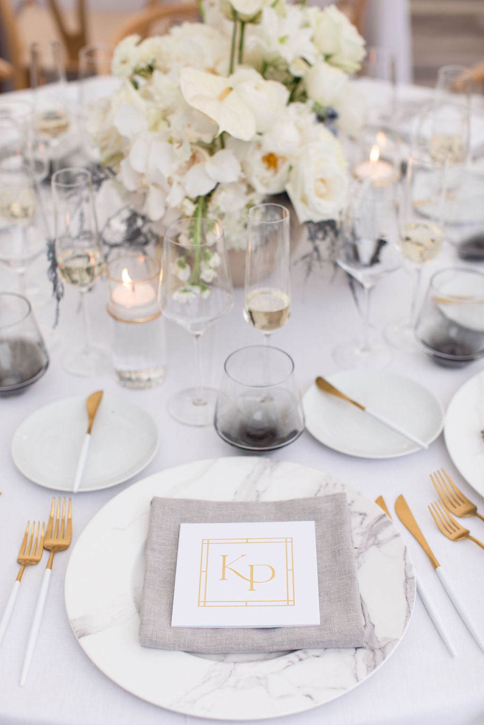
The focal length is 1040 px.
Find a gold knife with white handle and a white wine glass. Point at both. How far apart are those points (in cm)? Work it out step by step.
Gold knife with white handle: pixel (426, 599), depth ≈ 94.2 cm
White wine glass: pixel (79, 258), depth ≈ 121.6 cm
Difference across the image ≈ 48.9 cm
Depth difference = 121.6 - 94.2 = 27.4 cm
Distance = √(difference across the image² + depth difference²) = √(48.9² + 27.4²) = 56.1 cm
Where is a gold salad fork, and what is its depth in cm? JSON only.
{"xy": [52, 545], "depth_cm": 100.3}
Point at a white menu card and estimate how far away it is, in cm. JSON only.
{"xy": [246, 575], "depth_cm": 94.8}
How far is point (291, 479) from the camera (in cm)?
105.4
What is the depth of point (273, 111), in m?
1.178
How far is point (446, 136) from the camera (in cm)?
152.8
